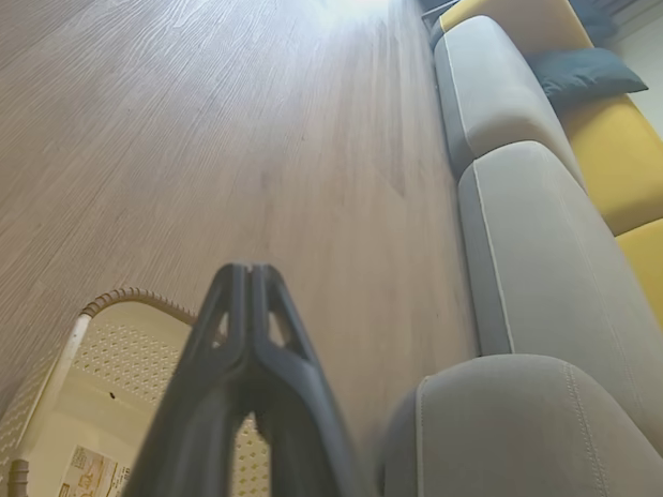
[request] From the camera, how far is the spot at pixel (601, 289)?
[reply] About 136.0 centimeters from the camera.
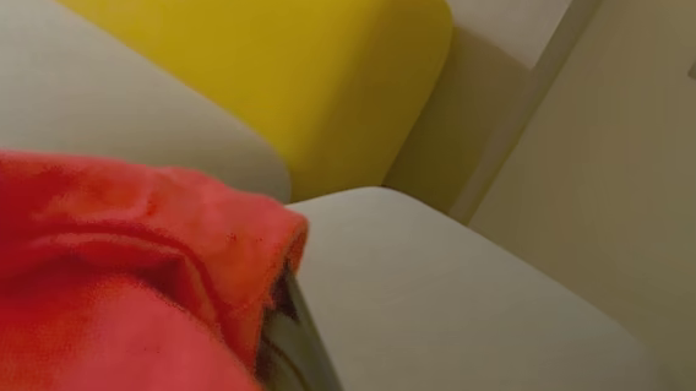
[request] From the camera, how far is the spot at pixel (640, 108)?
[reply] About 134.6 centimeters from the camera.
